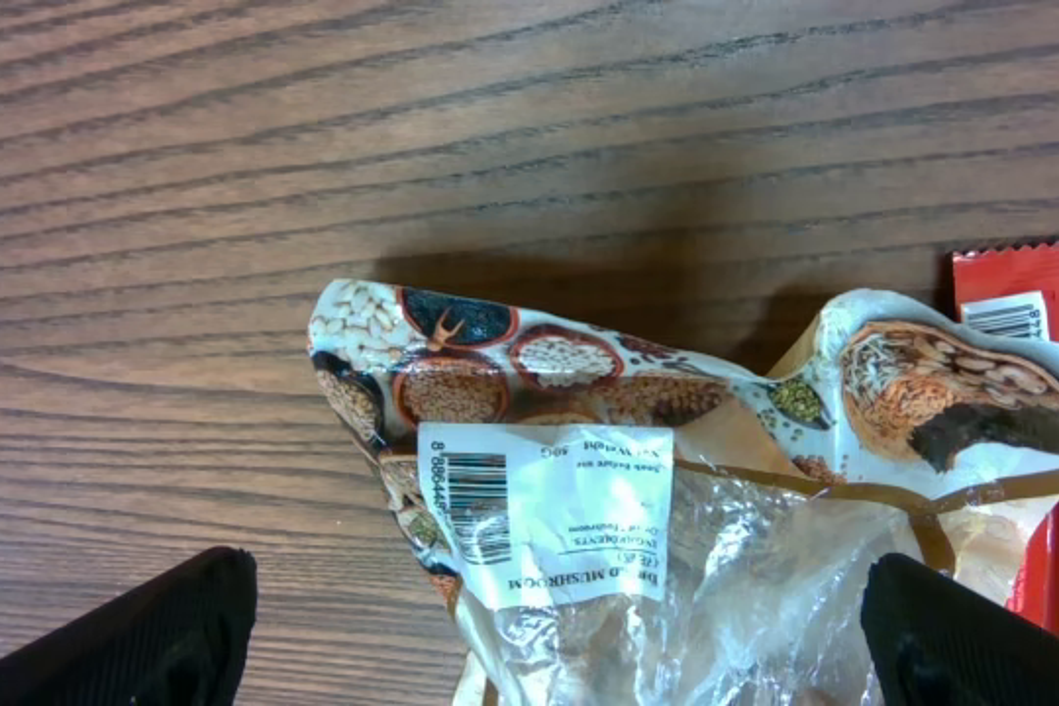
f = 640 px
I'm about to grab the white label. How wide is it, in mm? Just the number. 46
